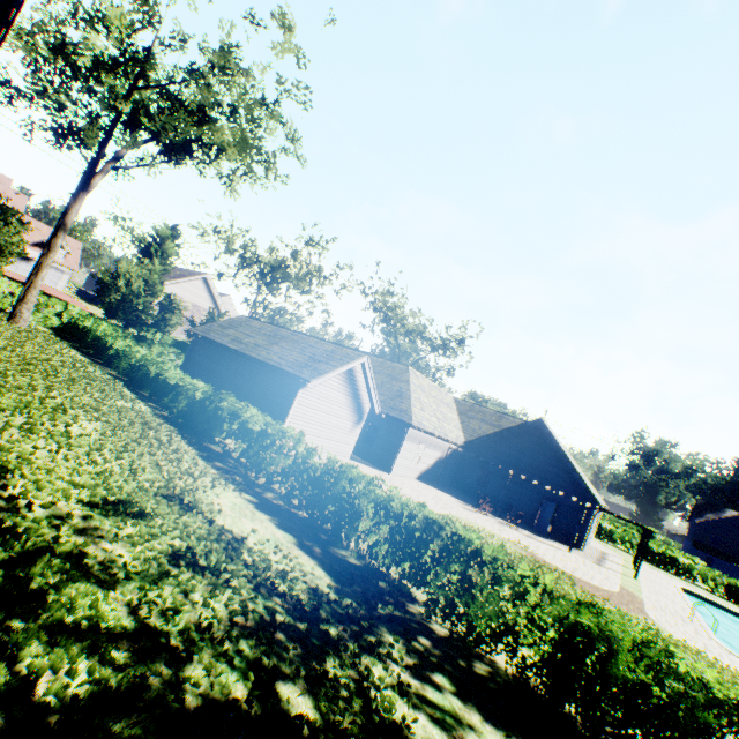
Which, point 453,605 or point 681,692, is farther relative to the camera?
point 453,605

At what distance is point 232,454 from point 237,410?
4.73 ft

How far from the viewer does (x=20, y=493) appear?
4562 mm

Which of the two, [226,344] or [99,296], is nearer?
[226,344]

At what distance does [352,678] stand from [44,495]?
4.62 meters

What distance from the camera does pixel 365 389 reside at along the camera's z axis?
19250 mm

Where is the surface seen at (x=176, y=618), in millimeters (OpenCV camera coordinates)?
(-2039, 2623, 3895)

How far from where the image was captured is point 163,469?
309 inches

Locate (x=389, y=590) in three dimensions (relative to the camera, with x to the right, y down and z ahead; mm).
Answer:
(428, 4682, 7824)

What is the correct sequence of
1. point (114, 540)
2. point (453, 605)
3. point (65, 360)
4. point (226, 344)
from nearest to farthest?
point (114, 540) → point (453, 605) → point (65, 360) → point (226, 344)

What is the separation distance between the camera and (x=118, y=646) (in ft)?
10.8

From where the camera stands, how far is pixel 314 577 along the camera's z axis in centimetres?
690

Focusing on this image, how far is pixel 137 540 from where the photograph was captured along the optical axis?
4.94 metres

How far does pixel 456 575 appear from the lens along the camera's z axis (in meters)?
8.00

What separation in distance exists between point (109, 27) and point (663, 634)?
3545 centimetres

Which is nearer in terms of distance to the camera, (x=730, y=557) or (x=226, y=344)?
(x=226, y=344)

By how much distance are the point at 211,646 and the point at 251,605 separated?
3.30ft

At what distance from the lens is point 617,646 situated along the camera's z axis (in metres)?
5.63

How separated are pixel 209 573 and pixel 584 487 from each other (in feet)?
89.5

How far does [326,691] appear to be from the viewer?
4.16 metres

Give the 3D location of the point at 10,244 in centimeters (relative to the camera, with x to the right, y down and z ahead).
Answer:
(-2276, -795, 2345)

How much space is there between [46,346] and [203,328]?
773 centimetres

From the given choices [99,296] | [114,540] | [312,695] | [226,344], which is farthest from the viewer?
[99,296]
